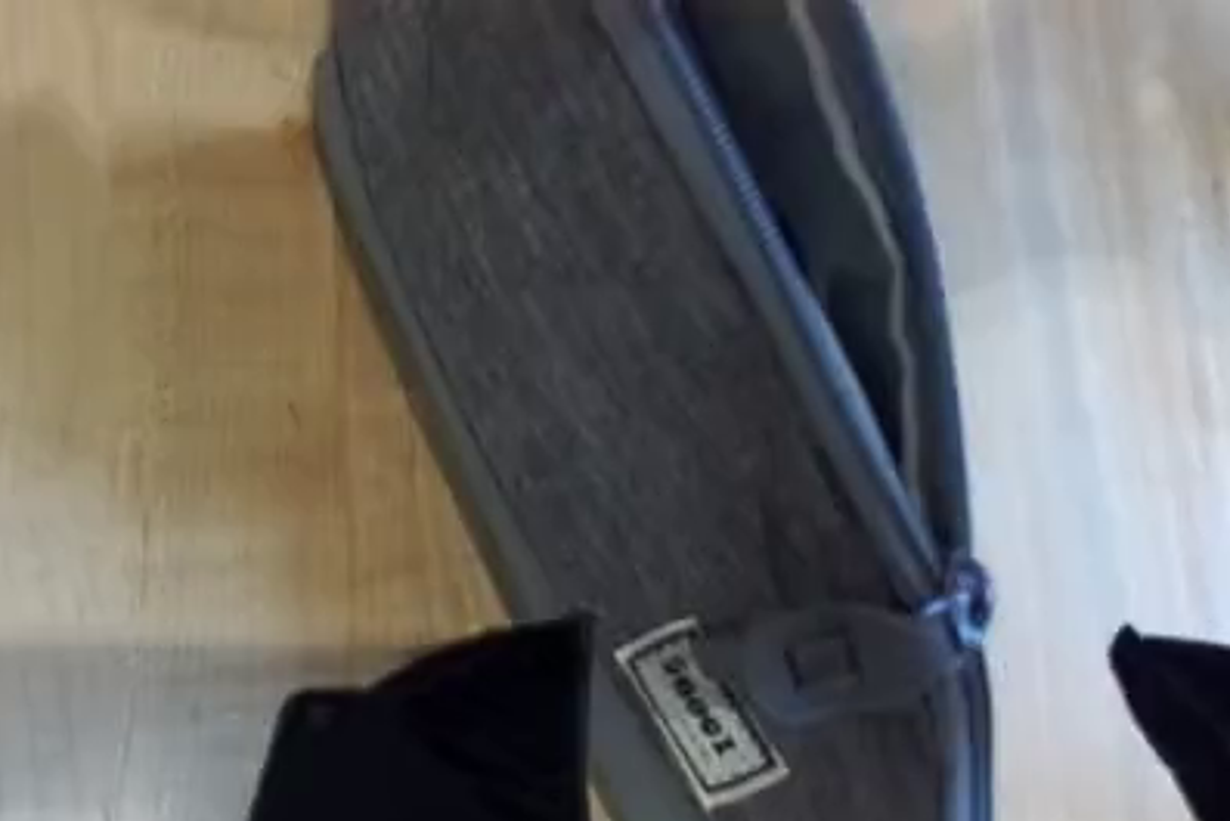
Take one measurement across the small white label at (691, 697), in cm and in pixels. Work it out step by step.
Actual size: about 3.7 cm
Edges: (653, 633), (750, 795)
Size in pixels = sqrt((750 - 653)^2 + (795 - 633)^2) = 189 px
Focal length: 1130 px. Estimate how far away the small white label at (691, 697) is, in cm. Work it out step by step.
Depth = focal length * actual size / size in pixels = 1130 * 3.7 / 189 = 22.1 cm
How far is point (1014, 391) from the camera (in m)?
0.314
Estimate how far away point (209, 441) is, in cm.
24.1
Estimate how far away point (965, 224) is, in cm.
31.8
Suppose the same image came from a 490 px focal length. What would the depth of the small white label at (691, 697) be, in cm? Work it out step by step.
Depth = focal length * actual size / size in pixels = 490 * 3.7 / 189 = 9.6 cm
